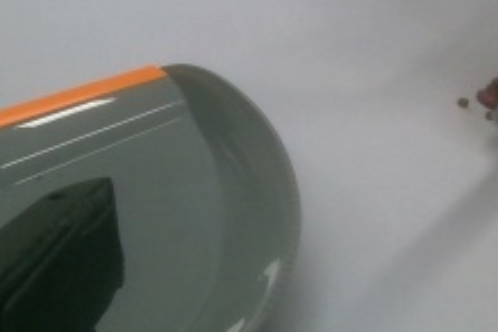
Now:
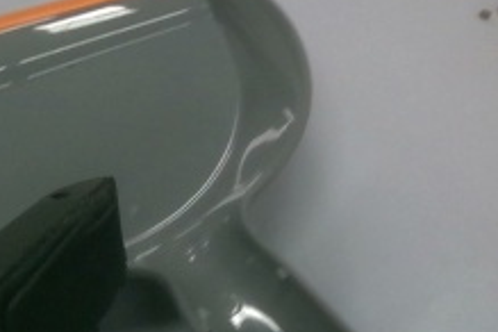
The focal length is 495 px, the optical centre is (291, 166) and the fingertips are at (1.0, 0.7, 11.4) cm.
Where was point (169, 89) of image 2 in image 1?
[153, 197]
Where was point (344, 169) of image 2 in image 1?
[335, 287]
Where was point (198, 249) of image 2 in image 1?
out of view
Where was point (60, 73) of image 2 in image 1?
[48, 179]
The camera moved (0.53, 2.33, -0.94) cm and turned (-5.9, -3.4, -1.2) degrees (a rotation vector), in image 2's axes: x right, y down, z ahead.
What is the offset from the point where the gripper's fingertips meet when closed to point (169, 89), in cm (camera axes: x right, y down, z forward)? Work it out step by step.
Same point in image 1: (153, 197)
Lens distortion: small
Without the rotation = (153, 197) rotated by (5.9, 3.4, 1.2) degrees = (184, 143)
Disparity in y = 143 - 89 = 54 px
Pixels from centre = 143 - 166 = -23 px
Depth = (focal length × move down - pixels from centre × move ahead) / disparity = (495 × 2.33 - (-23) × (-0.94)) / 54 = (1153.35 - 21.62) / 54 = 1131.73 / 54 = 21.0 cm
Right of the camera = (x - centre x) × depth / focal length = (169 - 291) × 21.0 / 495 = -5.2 cm
Down from the camera = (y - centre y) × depth / focal length = (89 - 166) × 21.0 / 495 = -3.3 cm
Offset = (right, down, depth) - fingertips = (-5.2, -3.3, 21.0) - (1.0, 0.7, 11.4) = (-6.2, -4.0, 9.6) cm
Between the fingers? no
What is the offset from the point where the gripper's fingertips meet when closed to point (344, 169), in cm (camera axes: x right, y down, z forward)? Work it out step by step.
Same point in image 1: (335, 287)
Lens distortion: small
Without the rotation = (335, 287) rotated by (5.9, 3.4, 1.2) degrees = (362, 236)
Disparity in y = 236 - 169 = 67 px
Pixels from centre = 236 - 166 = 70 px
Depth = (focal length × move down - pixels from centre × move ahead) / disparity = (495 × 2.33 - 70 × (-0.94)) / 67 = (1153.35 - (-65.8)) / 67 = 1219.15 / 67 = 18.2 cm
Right of the camera = (x - centre x) × depth / focal length = (344 - 291) × 18.2 / 495 = 1.9 cm
Down from the camera = (y - centre y) × depth / focal length = (169 - 166) × 18.2 / 495 = 0.1 cm
Offset = (right, down, depth) - fingertips = (1.9, 0.1, 18.2) - (1.0, 0.7, 11.4) = (0.9, -0.6, 6.8) cm
Between the fingers? no
